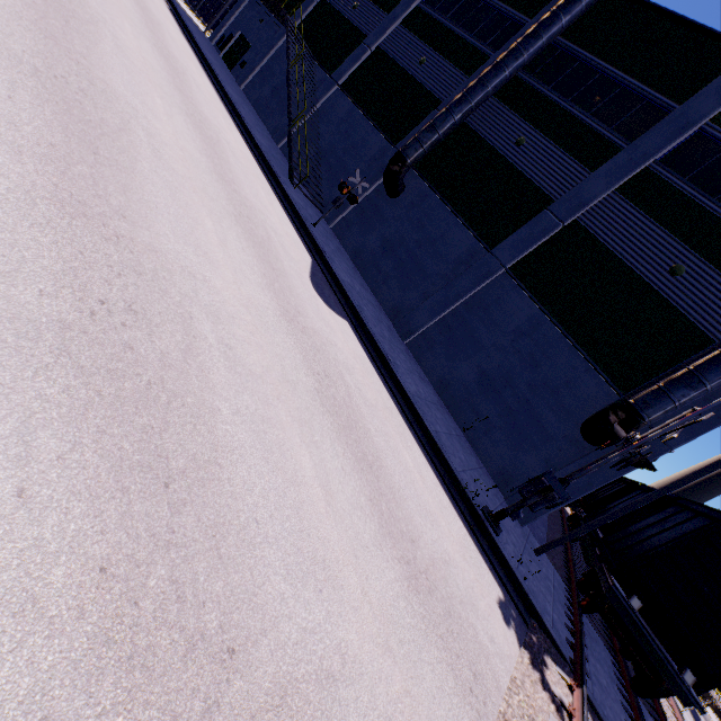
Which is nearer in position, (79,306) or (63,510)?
(63,510)

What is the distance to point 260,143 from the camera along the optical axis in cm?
1722

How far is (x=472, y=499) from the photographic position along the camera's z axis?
8.98 metres

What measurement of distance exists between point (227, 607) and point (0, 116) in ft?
18.3

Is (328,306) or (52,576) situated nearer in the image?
(52,576)

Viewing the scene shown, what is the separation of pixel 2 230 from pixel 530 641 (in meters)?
9.83

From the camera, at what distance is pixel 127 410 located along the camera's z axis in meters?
3.04

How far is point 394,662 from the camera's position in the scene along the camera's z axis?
377 centimetres

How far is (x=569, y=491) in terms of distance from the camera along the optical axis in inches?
453

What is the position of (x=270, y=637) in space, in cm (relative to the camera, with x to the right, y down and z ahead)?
(-71, 218, 284)

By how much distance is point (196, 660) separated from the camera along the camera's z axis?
2.34 meters

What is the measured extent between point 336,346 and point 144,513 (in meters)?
6.22

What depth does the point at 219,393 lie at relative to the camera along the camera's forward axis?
4121mm

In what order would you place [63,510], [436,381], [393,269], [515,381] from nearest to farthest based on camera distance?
[63,510] → [515,381] → [436,381] → [393,269]

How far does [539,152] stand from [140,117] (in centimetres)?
1428

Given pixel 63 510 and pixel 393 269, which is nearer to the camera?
pixel 63 510

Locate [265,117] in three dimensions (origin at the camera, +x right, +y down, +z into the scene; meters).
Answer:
(-6.34, -16.16, 24.00)

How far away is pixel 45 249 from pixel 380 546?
198 inches

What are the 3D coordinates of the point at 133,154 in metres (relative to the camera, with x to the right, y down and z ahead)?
(-3.83, -3.47, 6.08)

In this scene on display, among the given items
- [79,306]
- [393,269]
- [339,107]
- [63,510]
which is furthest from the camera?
[339,107]

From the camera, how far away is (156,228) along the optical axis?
5.22 metres

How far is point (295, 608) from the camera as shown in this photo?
319 centimetres

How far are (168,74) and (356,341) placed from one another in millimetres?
10719
